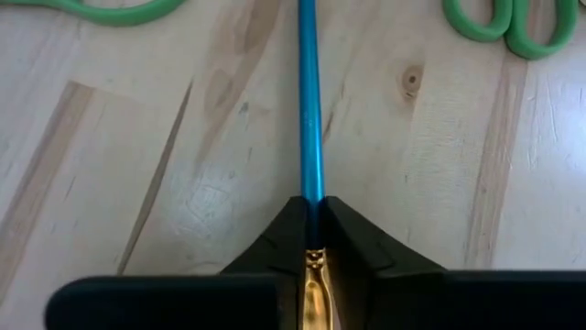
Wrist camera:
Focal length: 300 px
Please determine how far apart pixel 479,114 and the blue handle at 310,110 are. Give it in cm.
Close to 6.1 centimetres.
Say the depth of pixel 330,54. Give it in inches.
Depth: 4.1 inches.
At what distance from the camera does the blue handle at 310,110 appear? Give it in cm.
Estimated at 9.7 centimetres.
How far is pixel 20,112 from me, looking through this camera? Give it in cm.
Maybe 9.3 centimetres.
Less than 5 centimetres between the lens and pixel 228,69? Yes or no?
no
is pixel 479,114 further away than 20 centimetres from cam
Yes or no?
no
